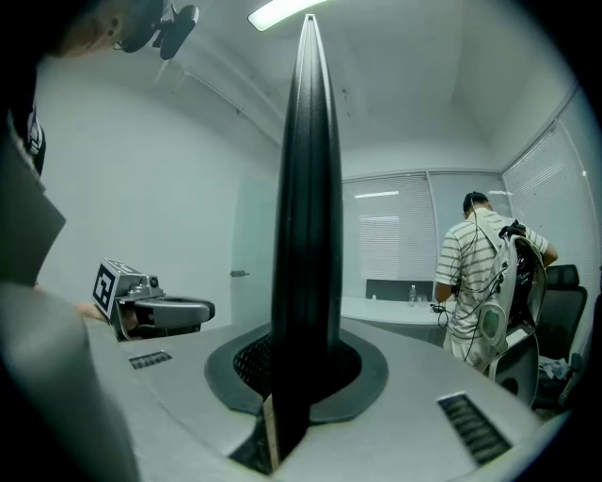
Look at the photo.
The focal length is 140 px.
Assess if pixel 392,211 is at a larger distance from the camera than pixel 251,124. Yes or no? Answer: No.
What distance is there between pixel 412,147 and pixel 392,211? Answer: 3.3 ft.
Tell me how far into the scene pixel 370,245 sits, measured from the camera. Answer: 5.6 ft.
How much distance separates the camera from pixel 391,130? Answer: 5.2 ft.
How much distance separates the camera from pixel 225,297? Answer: 5.1 ft.
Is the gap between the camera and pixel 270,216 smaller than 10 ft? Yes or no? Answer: Yes.
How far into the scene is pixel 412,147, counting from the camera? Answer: 4.8 ft.
